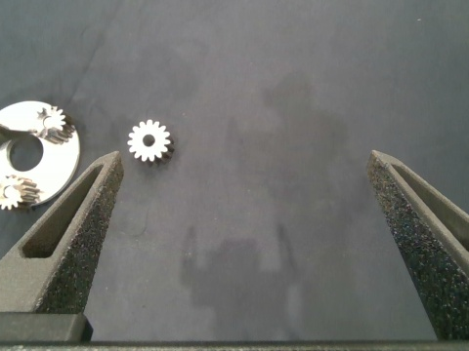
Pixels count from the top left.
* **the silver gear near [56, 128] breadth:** 4.5 cm
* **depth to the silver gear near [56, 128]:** 38.8 cm
